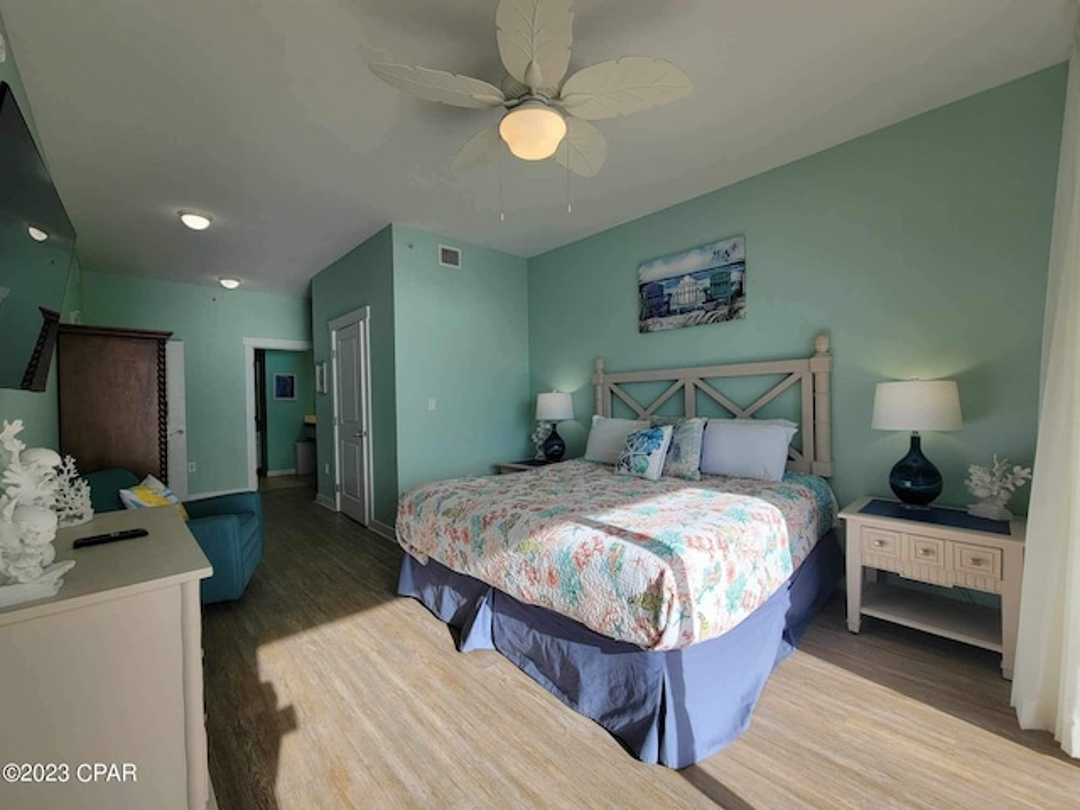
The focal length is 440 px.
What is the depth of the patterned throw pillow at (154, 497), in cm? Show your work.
Edges: (119, 497), (187, 511)
Actual size across the line of sight ≈ 39.3 cm
Size in pixels = √((187 - 119)² + (511 - 497)²) = 69 px
Distance from the camera = focal length × actual size / size in pixels = 440 × 39.3 / 69 = 250.6 cm
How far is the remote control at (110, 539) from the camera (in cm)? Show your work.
Edges: (72, 544), (148, 531)
Actual size across the line of sight ≈ 24.3 cm
Size in pixels = √((148 - 72)² + (544 - 531)²) = 77 px
Distance from the camera = focal length × actual size / size in pixels = 440 × 24.3 / 77 = 138.9 cm
